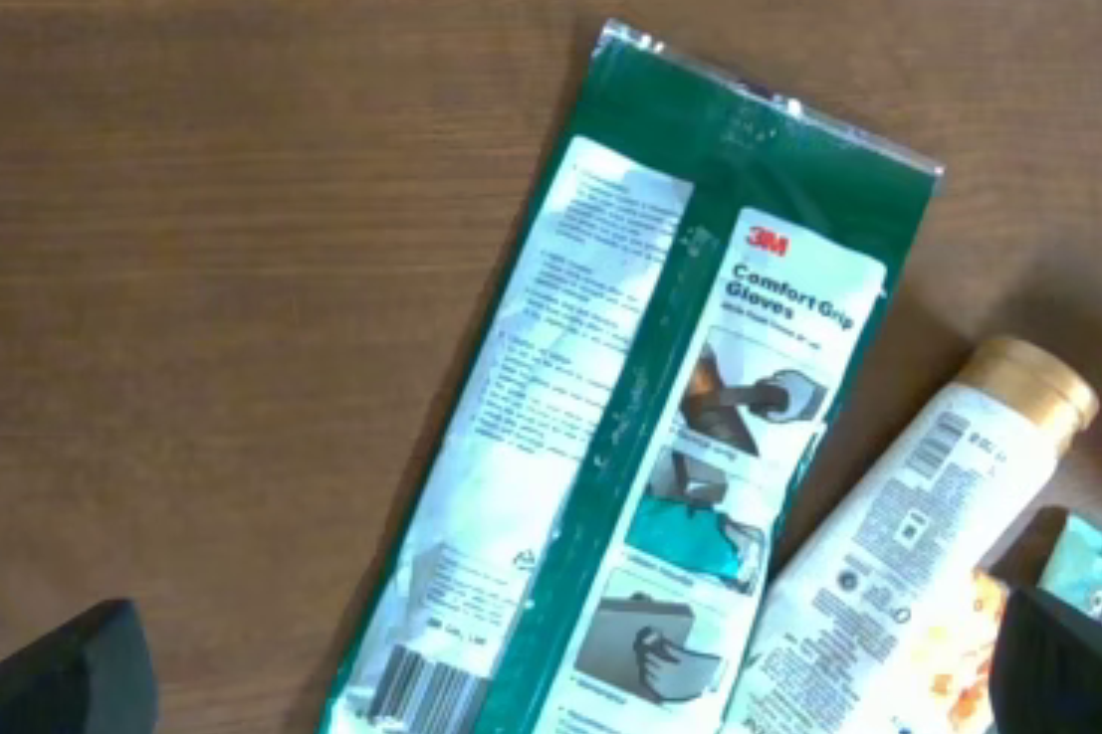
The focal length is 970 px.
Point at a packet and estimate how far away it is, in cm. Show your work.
Position in the image: (533, 681)
Endpoints: (454, 408), (772, 539)
Apparent size = sqrt((772 - 454)^2 + (539 - 408)^2) = 344 px
True size: about 12.5 cm
Depth = focal length * true size / apparent size = 970 * 12.5 / 344 = 35.2 cm
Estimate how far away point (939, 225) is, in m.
0.40
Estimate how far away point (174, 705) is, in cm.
34.6
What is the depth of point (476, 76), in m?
0.37
